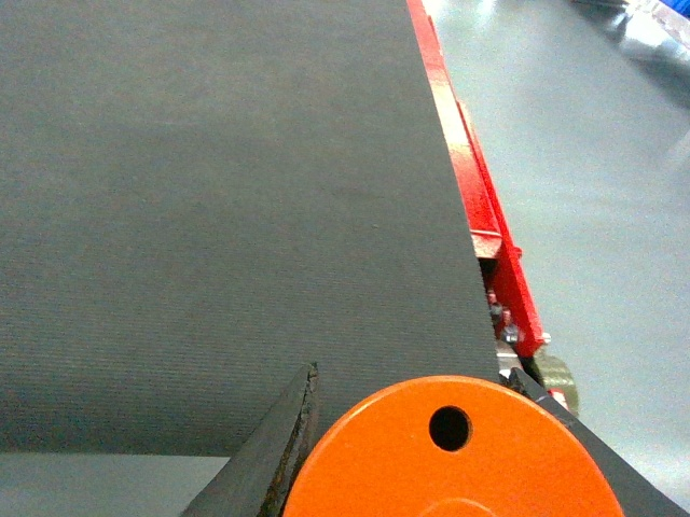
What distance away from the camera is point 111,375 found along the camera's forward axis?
0.244 meters

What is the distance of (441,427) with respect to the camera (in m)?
0.067

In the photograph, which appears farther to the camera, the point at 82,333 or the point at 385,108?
the point at 385,108

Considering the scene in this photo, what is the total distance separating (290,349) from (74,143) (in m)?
0.262

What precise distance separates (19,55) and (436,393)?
551 millimetres

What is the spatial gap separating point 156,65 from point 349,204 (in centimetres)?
28.1

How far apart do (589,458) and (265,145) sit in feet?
1.242

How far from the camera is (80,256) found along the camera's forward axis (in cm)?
28.6

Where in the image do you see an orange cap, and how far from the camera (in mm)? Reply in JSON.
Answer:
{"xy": [453, 452], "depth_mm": 62}

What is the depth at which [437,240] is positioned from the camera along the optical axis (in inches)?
13.66

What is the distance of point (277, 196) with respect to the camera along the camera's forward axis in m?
0.352

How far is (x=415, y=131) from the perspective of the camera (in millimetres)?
450

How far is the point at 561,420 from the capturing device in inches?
2.94

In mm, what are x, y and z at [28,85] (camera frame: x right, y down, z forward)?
(-300, -170, 400)

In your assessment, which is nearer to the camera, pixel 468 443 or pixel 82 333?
pixel 468 443

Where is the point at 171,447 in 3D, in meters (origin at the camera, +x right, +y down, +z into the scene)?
(-0.104, 0.104, 0.248)

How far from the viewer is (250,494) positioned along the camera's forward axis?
6.1 cm
